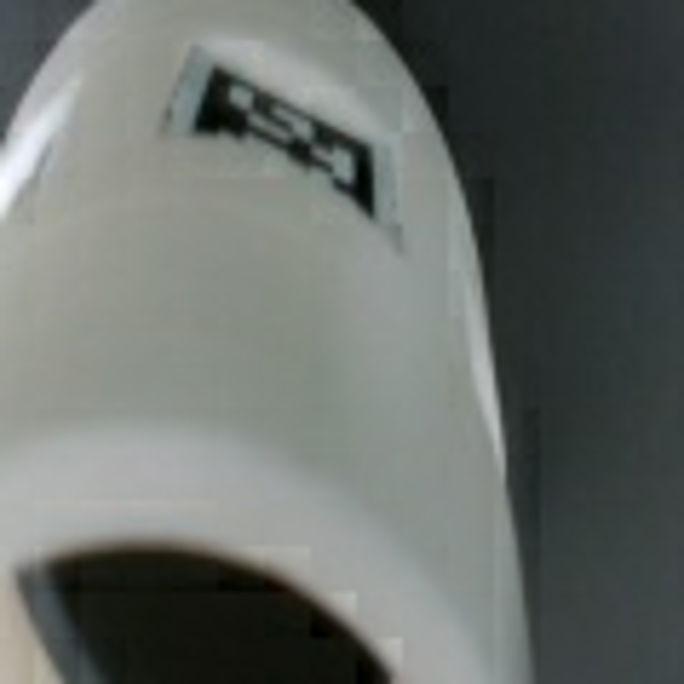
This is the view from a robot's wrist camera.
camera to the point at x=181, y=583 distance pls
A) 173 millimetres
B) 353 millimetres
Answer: A
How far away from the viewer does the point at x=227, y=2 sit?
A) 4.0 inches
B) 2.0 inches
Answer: A
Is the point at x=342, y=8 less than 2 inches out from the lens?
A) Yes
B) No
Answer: B
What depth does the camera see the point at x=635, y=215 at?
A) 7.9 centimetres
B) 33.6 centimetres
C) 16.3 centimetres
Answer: C
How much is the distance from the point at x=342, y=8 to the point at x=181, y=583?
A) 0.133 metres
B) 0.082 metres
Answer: B
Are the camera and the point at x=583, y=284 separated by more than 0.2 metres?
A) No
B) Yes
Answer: A
